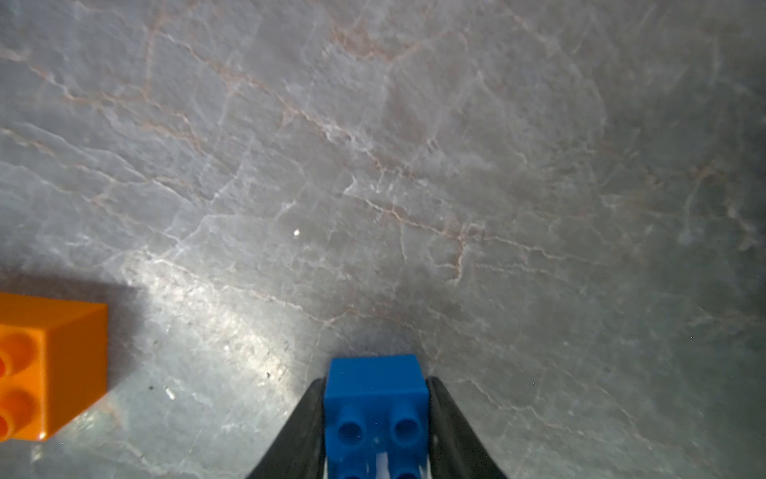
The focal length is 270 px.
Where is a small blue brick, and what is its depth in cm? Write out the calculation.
Location: (376, 391)
Edges: (325, 417), (427, 417)
Span in the image = 427 − 325 = 102 px
Physical span ≈ 3.0 cm
Distance = focal length × physical span ÷ span in the image = 270 × 3.0 ÷ 102 = 7.9 cm
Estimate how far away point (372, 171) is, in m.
0.091
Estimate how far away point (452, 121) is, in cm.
9.0
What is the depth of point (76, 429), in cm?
9.7
